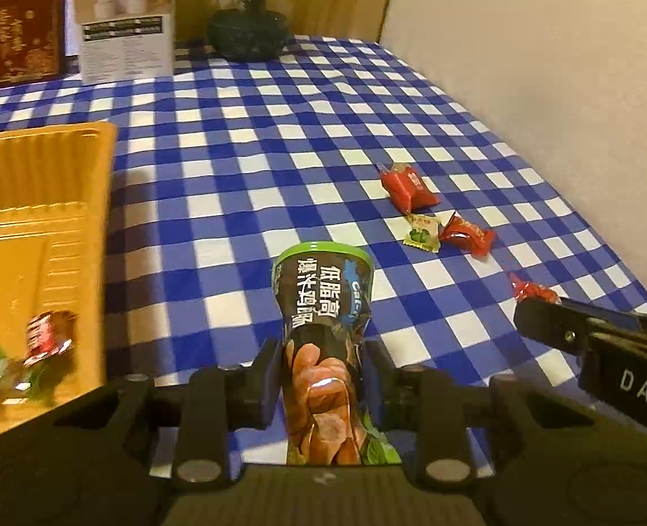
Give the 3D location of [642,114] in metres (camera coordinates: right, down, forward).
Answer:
(0.344, -0.155, 0.339)

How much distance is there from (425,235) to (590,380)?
0.245 metres

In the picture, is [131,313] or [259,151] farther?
[259,151]

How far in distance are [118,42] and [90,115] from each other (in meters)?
0.118

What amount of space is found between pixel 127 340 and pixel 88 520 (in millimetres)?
229

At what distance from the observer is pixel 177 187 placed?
36.5cm

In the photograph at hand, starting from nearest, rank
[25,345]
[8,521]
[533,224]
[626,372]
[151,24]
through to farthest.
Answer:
1. [8,521]
2. [626,372]
3. [25,345]
4. [533,224]
5. [151,24]

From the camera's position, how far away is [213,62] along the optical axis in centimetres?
57.0

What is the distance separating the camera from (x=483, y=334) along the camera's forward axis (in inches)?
11.95

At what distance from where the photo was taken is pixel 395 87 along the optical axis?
602 millimetres

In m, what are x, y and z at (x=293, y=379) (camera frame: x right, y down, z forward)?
(-0.010, 0.040, 0.141)

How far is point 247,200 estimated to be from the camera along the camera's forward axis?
36.8 cm

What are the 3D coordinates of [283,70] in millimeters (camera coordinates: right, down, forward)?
(-60, -284, 581)

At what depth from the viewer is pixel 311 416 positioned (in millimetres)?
129

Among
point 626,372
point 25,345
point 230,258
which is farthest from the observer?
point 230,258

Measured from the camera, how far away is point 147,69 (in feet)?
1.651

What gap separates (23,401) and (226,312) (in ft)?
0.498

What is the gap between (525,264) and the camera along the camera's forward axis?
368 mm

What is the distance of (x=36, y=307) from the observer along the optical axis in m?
0.253

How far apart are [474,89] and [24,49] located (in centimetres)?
66.8

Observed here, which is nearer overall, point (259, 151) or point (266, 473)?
point (266, 473)

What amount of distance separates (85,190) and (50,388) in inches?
7.36

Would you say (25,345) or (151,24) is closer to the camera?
(25,345)
